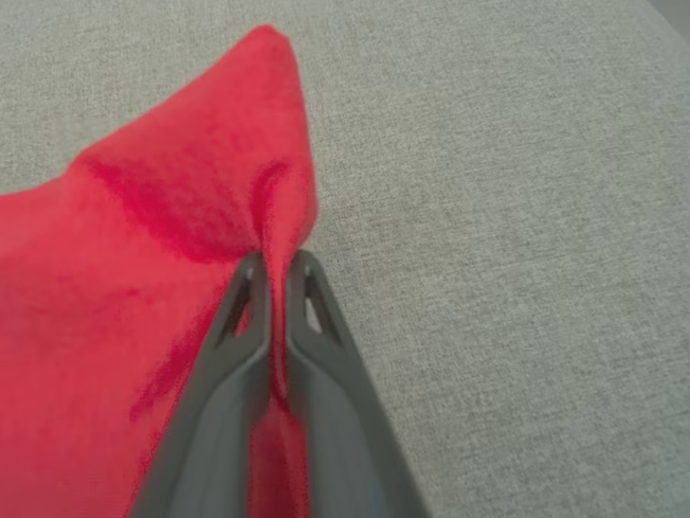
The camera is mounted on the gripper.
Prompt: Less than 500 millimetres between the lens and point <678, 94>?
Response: yep

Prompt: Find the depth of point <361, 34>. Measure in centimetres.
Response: I'd estimate 25.6 centimetres.

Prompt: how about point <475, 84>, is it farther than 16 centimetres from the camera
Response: yep

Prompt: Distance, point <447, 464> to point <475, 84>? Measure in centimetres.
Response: About 16.2 centimetres apart.

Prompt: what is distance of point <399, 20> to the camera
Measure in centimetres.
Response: Its depth is about 26.4 centimetres.

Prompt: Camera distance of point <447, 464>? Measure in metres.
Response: About 0.170 metres from the camera.

